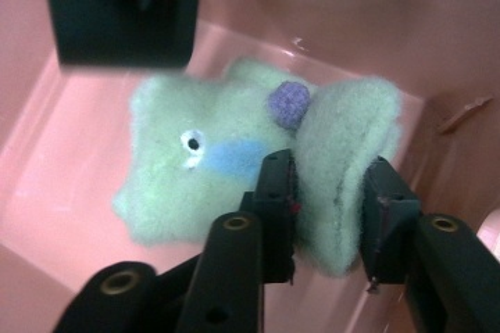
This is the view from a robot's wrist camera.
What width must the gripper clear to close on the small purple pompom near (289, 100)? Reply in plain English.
The small purple pompom near (289, 100) measures 1.2 centimeters across.
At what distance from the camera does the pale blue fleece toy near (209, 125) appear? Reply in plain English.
The pale blue fleece toy near (209, 125) has a depth from the camera of 10.0 centimeters.
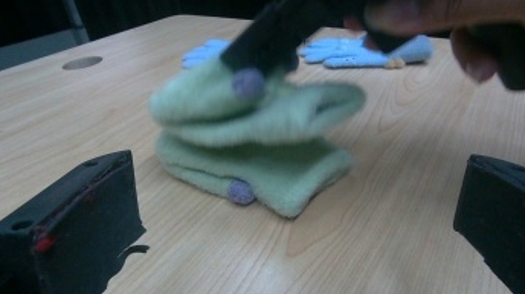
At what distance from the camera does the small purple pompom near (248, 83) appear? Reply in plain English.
The small purple pompom near (248, 83) has a depth from the camera of 16.1 centimeters.
